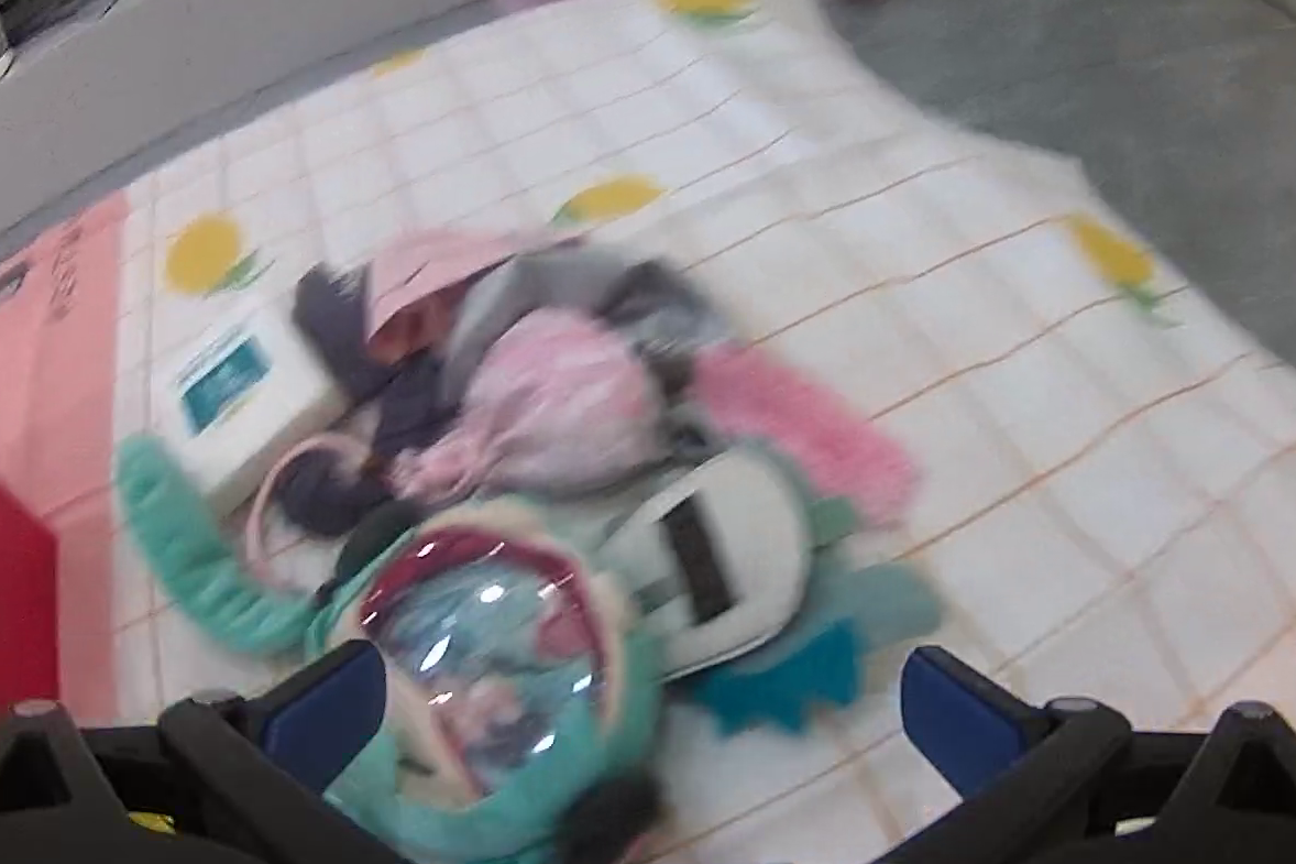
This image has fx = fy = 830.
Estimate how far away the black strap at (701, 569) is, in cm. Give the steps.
Actual size ≈ 3.3 cm
Endpoints: (678, 503), (718, 617)
Apparent size = √((718 − 678)² + (617 − 503)²) = 121 px
Depth = focal length × actual size / apparent size = 830 × 3.3 / 121 = 22.6 cm
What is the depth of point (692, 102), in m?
0.380
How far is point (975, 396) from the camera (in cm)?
26.2
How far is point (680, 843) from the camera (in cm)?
19.4
